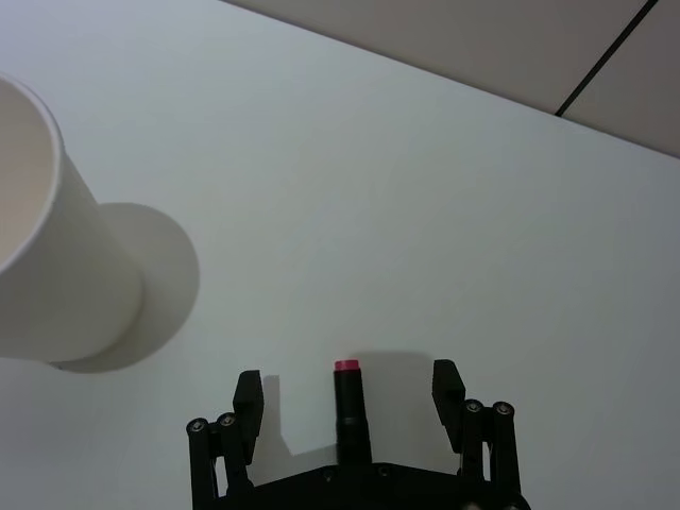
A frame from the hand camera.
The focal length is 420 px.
How far apart, point to point, are the red-tipped pen at pixel (x=349, y=409) and the surface at (x=408, y=199) in cm? Digits only.
13.2
How far apart, point to point, are the surface at (x=222, y=29) and the surface at (x=460, y=367) in cm? Digits only.
27.9
How far apart, point to point, are the surface at (x=304, y=39) and the surface at (x=92, y=175) in cm? Digits only.
17.3
How far apart, point to point, are the surface at (x=182, y=241) and the surface at (x=179, y=79) in cm? Digits only.
12.0
The red-tipped pen at pixel (x=349, y=409) is how far from the camera in cm? Digits only.
19.9
Which is farther out, the surface at (x=460, y=367) or the surface at (x=179, y=79)?
surface at (x=179, y=79)
What's the camera's distance to the surface at (x=222, y=29) in cm? Digits only.
29.8
Going by depth from the camera, is the surface at (x=408, y=199) the nearer one relative to the surface at (x=304, y=39)?
yes
